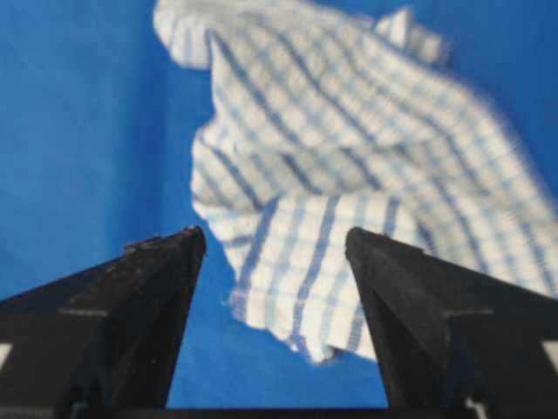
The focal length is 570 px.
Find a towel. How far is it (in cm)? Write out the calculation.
Location: (342, 128)
Edge pixels: (194, 204), (493, 101)
Size in the image = √((493 − 194)² + (204 − 101)²) = 316 px
Real size ≈ 16.6 cm
Depth = focal length × real size ÷ size in the image = 570 × 16.6 ÷ 316 = 29.9 cm
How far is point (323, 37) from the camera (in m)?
0.307
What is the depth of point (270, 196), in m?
0.289
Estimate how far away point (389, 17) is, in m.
0.316
